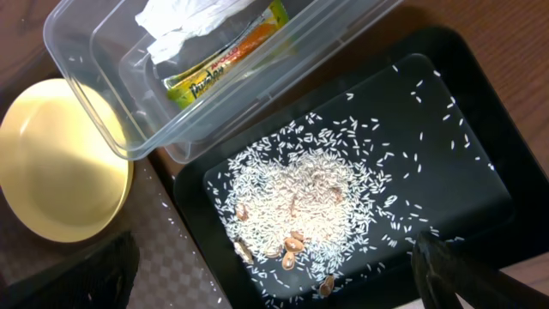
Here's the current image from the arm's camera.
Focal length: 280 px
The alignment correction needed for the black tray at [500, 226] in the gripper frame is 192 millimetres to the right and 82 millimetres down.
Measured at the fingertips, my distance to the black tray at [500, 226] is 239 millimetres.
